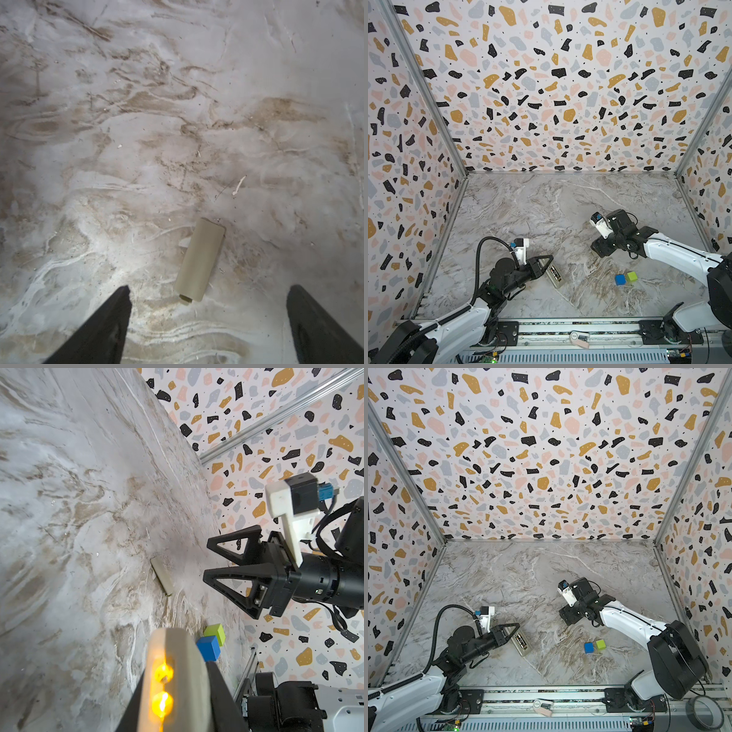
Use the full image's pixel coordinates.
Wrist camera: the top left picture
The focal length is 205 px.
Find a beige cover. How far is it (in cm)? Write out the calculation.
Pixel: (200, 260)
Endpoints: (183, 257), (214, 268)
Apparent span = √((214 − 183)² + (268 − 257)²) = 33 px
True span ≈ 2.6 cm
Distance = focal length × true span / apparent span = 205 × 2.6 / 33 = 16.2 cm
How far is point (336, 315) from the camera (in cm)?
16.0
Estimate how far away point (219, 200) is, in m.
0.174
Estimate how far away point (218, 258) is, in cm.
16.8
